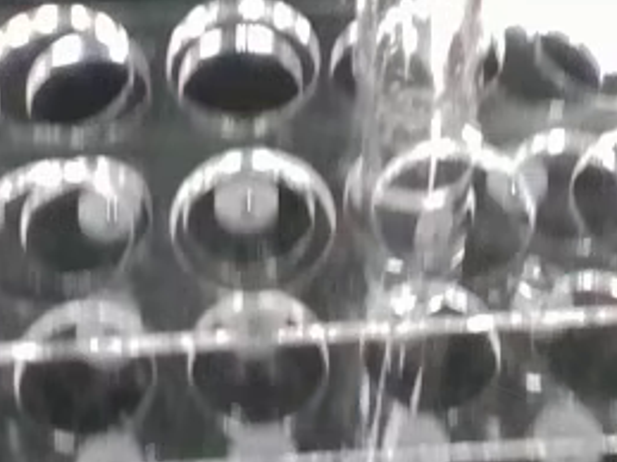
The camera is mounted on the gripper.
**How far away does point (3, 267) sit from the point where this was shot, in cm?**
about 25.4cm

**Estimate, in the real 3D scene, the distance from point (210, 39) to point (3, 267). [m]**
about 0.060m

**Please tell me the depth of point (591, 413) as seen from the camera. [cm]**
about 24.0cm

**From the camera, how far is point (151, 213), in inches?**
about 10.2in

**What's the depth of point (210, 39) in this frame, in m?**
about 0.277m

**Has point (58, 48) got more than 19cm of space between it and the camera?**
yes

